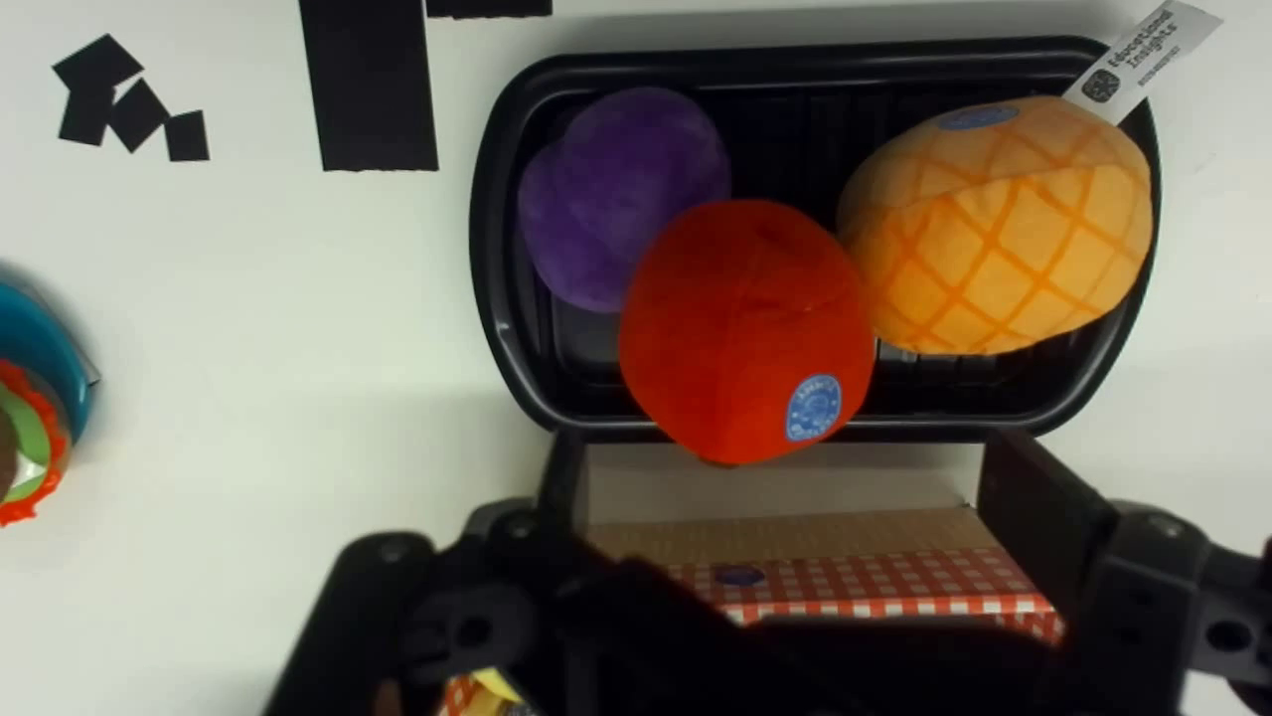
- What depth does the camera see the dark strip at pixel (364, 36) at?
Options: 29.6 cm | 14.5 cm | 7.1 cm
- 29.6 cm
- Estimate the smaller plain orange plush at pixel (743, 329)'s real width, not how big it looks in the image.
Options: 13.1 cm | 7.3 cm | 41.9 cm | 23.4 cm
- 7.3 cm
- Give me the range from the camera to the smaller plain orange plush at pixel (743, 329).
Options: 19.9 cm | 12.3 cm | 4.7 cm | 7.6 cm
- 19.9 cm
- What is the distance between the smaller plain orange plush at pixel (743, 329) and the dark strip at pixel (364, 36), measured point to point?
Options: 12.6 cm | 21.1 cm
- 21.1 cm
